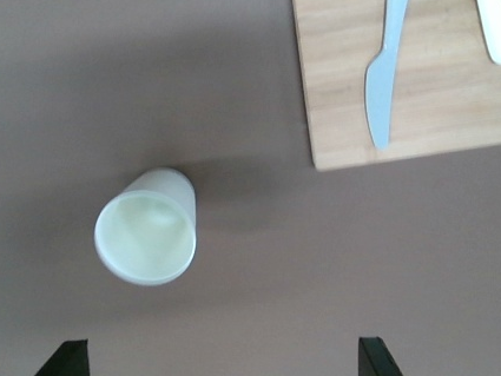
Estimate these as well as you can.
1. Starting at the gripper's fingertips, how far do you go along each camera axis (x right, y down, z forward) to get to the cup? Answer in millimetres as x, y, z.
[-84, -14, 237]
